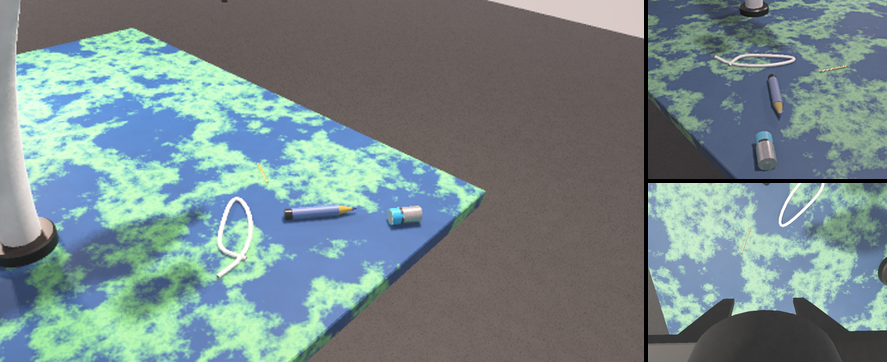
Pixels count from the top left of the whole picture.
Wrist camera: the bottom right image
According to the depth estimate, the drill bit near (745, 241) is 0.421 m from the camera.
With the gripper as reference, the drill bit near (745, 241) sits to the left.
